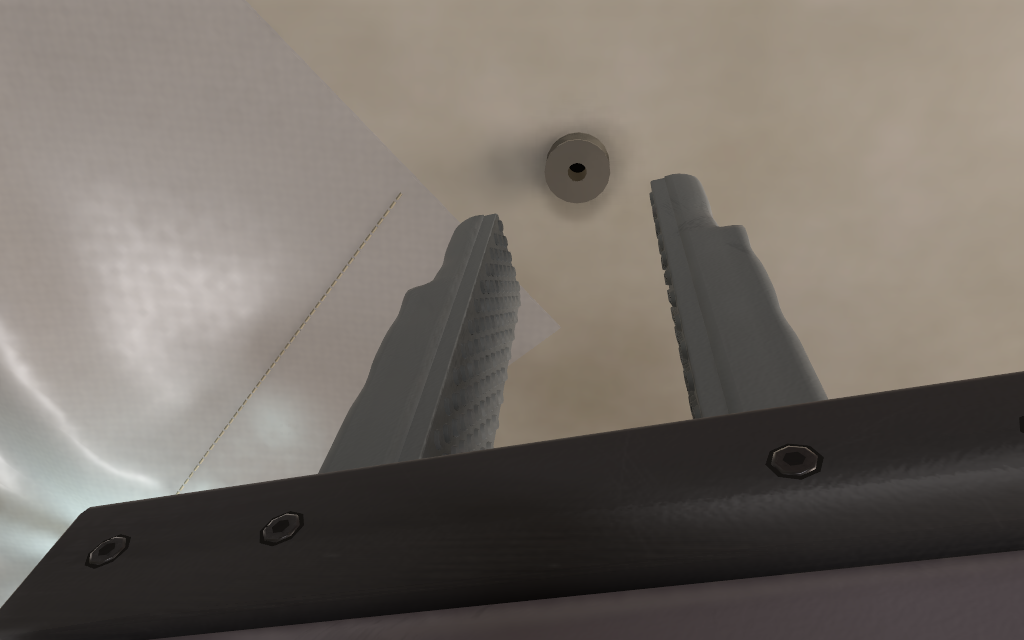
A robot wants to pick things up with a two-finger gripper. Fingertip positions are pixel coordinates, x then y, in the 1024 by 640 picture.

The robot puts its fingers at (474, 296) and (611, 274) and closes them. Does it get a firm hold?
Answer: No

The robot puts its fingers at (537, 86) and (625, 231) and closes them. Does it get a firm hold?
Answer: Yes

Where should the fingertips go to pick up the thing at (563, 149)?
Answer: [[513, 163], [643, 167]]

